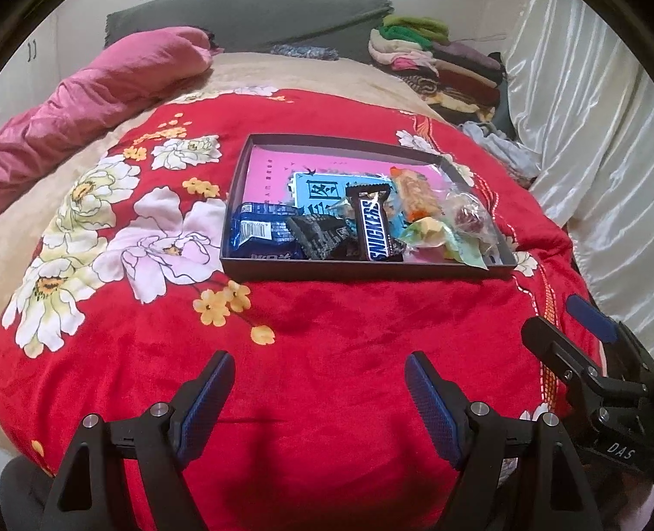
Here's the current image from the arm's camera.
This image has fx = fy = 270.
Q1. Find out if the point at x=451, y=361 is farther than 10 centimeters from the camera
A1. Yes

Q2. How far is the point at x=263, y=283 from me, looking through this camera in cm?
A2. 20.1 centimeters

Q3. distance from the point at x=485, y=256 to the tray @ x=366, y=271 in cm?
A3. 13.7 centimeters

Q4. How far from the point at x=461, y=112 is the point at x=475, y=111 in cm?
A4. 12.0 centimeters

